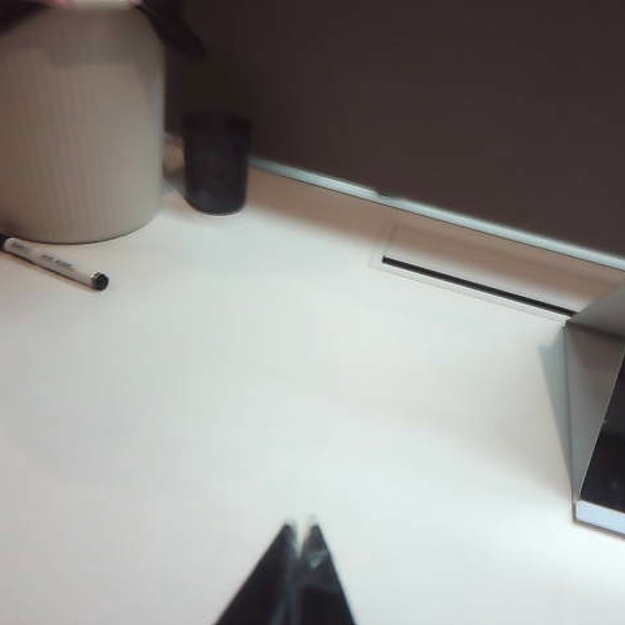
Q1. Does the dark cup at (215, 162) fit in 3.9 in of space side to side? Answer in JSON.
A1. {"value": true}

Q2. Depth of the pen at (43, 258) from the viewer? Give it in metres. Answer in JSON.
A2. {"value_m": 0.58}

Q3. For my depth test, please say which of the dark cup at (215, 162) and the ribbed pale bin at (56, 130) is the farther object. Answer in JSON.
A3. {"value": "dark cup"}

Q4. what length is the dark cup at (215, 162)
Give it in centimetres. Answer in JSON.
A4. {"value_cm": 12}

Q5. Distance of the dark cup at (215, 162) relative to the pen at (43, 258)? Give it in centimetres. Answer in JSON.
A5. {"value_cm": 22}

